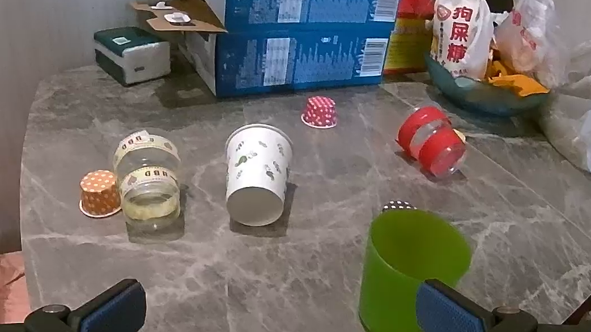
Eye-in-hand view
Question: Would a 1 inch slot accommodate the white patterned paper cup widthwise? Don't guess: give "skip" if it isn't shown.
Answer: No.

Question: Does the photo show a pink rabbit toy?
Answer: No.

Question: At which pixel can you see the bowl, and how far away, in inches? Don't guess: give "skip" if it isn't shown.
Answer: (484, 91), 23.1 inches

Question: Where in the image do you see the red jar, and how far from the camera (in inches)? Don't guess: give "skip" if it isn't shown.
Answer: (430, 149), 18.2 inches

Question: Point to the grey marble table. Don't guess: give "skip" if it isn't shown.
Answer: (280, 295)

